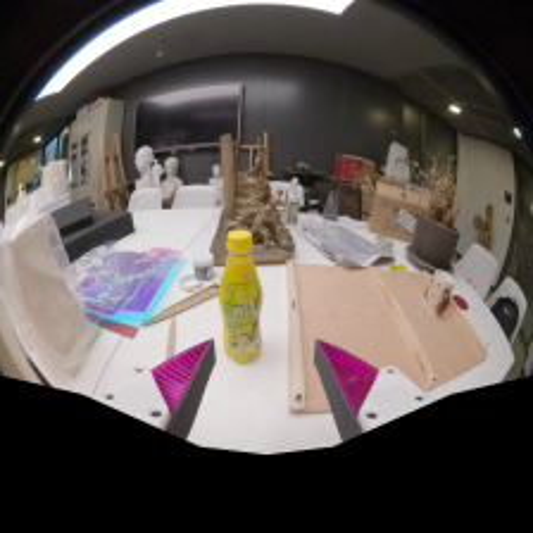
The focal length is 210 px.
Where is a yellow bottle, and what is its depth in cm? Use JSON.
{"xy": [239, 301], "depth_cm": 26.4}
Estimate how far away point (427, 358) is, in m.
0.29
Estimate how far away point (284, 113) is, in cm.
203.5
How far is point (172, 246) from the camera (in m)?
0.72
